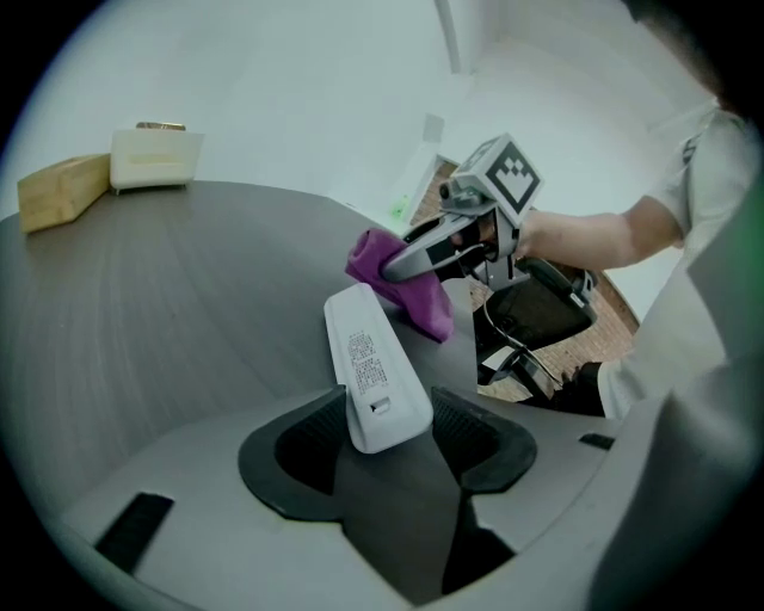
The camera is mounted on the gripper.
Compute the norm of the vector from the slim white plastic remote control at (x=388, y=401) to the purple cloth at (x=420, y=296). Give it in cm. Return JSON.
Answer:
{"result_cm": 13.2}
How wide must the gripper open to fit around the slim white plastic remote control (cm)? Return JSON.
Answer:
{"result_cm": 4.4}
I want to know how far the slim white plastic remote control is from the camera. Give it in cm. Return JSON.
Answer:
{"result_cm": 9.0}
